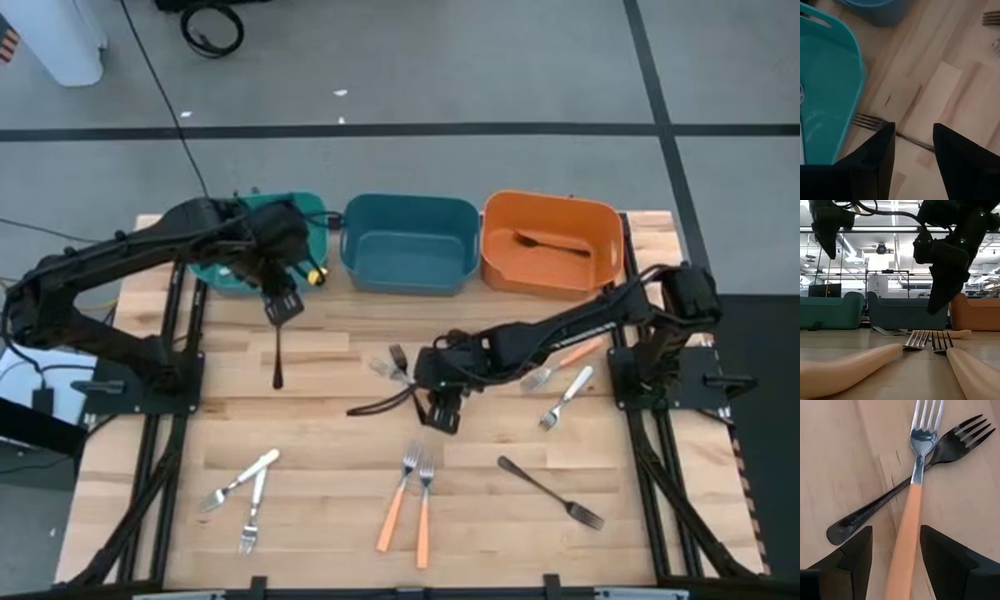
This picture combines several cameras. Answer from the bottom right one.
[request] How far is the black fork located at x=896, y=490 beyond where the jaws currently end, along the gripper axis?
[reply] Roughly 0.051 meters.
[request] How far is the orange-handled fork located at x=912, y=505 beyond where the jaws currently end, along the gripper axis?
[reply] Roughly 0.039 meters.
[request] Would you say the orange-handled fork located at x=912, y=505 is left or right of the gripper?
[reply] Right, that's it.
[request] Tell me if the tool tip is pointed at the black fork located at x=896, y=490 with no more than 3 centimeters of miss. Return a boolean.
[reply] true
